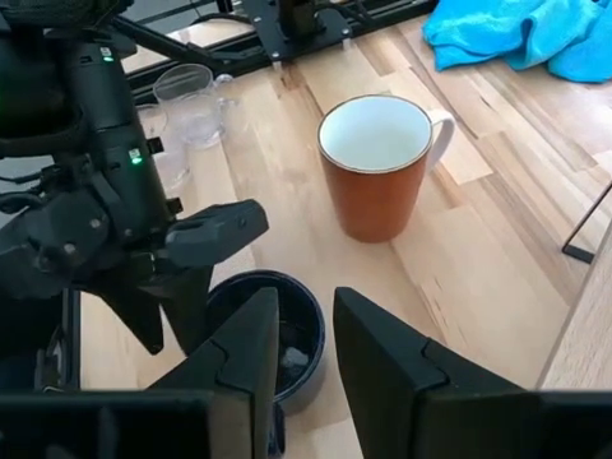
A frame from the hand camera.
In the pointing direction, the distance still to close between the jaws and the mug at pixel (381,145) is 246 millimetres.
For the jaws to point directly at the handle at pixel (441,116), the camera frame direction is up.
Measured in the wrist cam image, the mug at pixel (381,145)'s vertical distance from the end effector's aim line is 3 millimetres up.
